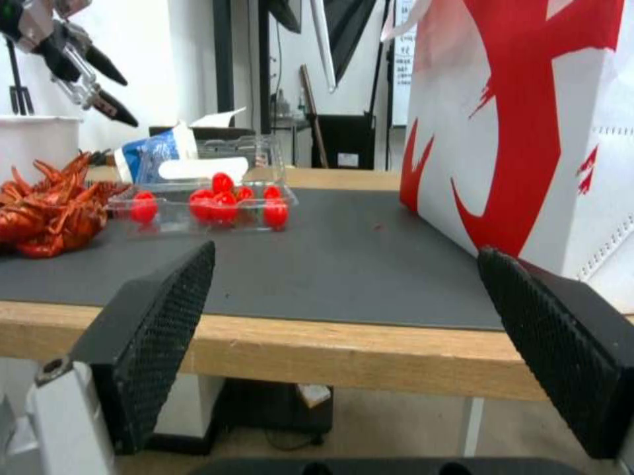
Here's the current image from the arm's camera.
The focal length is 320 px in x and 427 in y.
nearer to lens (the point at (555,427) / the point at (183,403)) - the point at (183,403)
the point at (467,361) distance from lens - 19 cm
depth difference (the point at (331,401) farther than the point at (533,220)) - 100 cm
nearer the camera, the point at (339,407) or the point at (478,93) - the point at (478,93)
